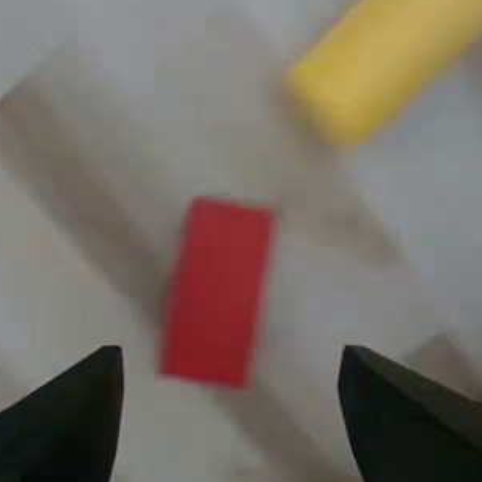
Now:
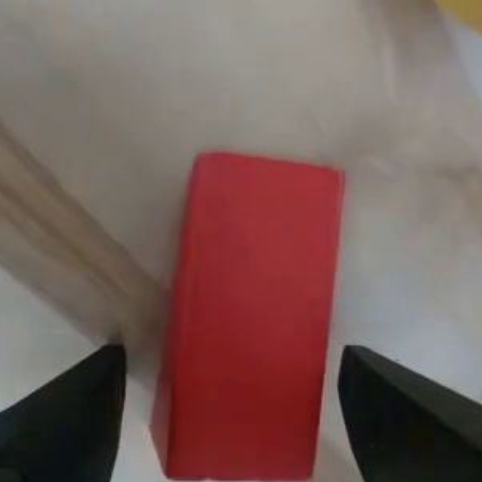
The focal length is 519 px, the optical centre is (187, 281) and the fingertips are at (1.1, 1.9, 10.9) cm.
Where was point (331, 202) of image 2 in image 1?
[264, 232]
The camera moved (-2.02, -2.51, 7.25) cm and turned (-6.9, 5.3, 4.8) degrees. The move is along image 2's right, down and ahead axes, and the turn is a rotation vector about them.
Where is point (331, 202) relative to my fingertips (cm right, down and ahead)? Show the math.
Match in image 1: (264, 232)
Lens distortion: small
With the camera's turn undone = (264, 232) rotated by (6.9, -5.3, -4.8) degrees = (209, 164)
Parallax in x = 209 - 331 = -122 px
Pixels from centre = 209 - 187 = 22 px
Depth = (focal length · move right - pixels from centre · move ahead) / parallax = (519 · (-2.02) - 22 · 7.25) / (-122) = (-1048.38 - 159.5) / (-122) = -1207.88 / (-122) = 9.9 cm
Right of the camera = (x - centre x) · depth / focal length = (331 - 187) · 9.9 / 519 = 2.7 cm
Down from the camera = (y - centre y) · depth / focal length = (202 - 281) · 9.9 / 519 = -1.5 cm
From the fingertips = (right, down, depth) - fingertips = (2.7, -1.5, 9.9) - (1.1, 1.9, 10.9) = (1.6, -3.4, -1.0) cm
Would closing now pinch that exact spot? no
